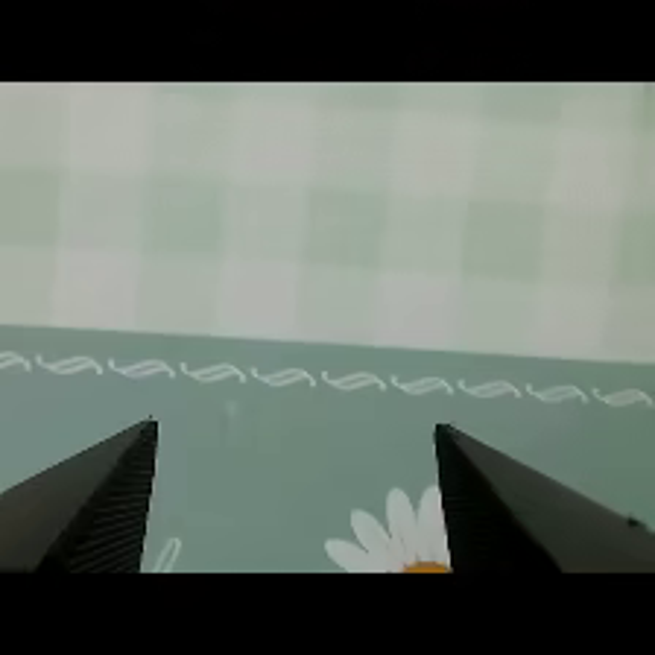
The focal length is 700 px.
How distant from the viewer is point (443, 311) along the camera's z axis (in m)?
0.354

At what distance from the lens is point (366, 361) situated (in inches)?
13.95

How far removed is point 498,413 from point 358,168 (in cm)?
14.4

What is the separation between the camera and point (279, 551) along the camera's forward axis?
14.15 inches

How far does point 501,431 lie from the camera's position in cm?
36.3

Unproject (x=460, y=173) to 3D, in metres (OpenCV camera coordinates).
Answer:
(0.076, -0.081, 0.346)

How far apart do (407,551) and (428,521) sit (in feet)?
0.061

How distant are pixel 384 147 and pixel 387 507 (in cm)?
18.1

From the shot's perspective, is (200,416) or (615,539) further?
(200,416)

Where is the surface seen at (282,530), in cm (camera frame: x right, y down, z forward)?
(-1.2, 9.8, 35.9)

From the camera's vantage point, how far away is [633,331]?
1.185 ft

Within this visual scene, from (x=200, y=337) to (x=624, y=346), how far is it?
21.7cm

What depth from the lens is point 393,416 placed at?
35.8cm

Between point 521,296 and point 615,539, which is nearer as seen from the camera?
point 615,539

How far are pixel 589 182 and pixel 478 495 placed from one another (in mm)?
292

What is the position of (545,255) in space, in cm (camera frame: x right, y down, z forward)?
(12.1, -4.2, 35.3)

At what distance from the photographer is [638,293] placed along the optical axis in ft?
1.177

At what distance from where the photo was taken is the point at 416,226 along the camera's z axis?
34.8cm

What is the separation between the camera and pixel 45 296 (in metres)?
0.342

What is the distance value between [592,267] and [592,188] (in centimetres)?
3.9
